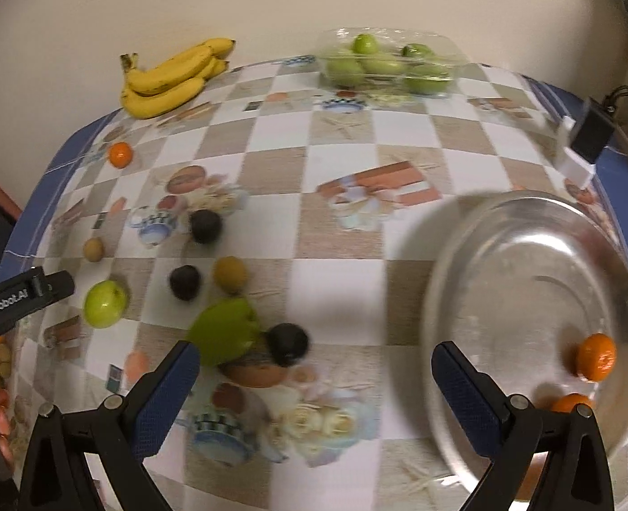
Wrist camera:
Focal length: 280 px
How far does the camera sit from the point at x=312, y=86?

About 12.5 inches

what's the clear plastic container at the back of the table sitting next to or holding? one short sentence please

the clear plastic container is holding some green fruit.

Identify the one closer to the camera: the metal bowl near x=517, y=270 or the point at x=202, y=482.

The point at x=202, y=482

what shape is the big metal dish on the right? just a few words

round or oval

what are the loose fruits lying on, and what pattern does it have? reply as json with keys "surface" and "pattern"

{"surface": "table covered with a tablecloth", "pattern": "checkered with printed pictures"}

